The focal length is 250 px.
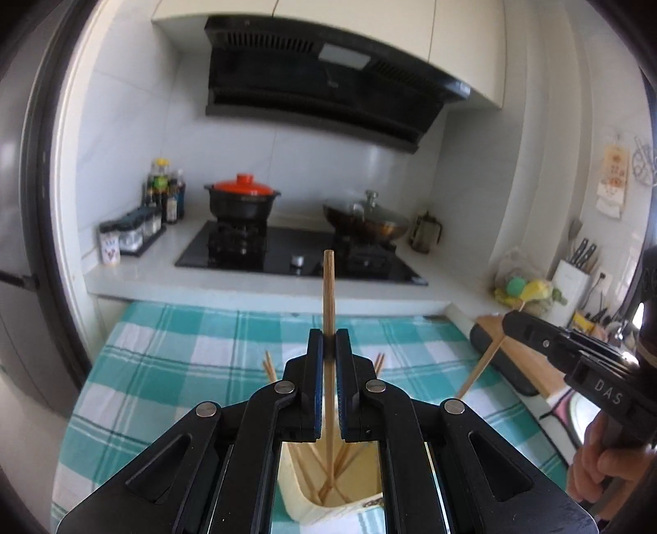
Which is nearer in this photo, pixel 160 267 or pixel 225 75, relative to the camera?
pixel 160 267

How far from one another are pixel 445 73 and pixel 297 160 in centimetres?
68.3

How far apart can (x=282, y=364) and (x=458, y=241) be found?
0.88m

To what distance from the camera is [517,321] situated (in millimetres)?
130

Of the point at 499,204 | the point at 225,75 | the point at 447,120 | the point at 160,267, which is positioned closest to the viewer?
the point at 160,267

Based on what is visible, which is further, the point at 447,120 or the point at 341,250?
the point at 447,120

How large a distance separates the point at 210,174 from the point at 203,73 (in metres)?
0.46

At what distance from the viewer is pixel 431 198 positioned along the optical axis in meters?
1.15

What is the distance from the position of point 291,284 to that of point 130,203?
0.63 metres

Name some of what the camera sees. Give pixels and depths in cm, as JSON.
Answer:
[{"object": "bench", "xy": [173, 353], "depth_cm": 39.3}, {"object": "white counter", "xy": [135, 284], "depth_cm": 46.7}]

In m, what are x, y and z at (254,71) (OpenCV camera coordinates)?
(-0.241, -0.679, 0.635)

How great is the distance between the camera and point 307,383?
0.08 m

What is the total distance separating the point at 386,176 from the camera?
1.09m

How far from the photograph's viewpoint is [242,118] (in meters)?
0.85

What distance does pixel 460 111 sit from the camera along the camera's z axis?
0.90 metres

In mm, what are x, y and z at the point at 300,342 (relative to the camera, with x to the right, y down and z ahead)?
(-53, 147, 511)

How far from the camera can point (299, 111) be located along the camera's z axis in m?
0.81

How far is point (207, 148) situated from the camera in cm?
86.4
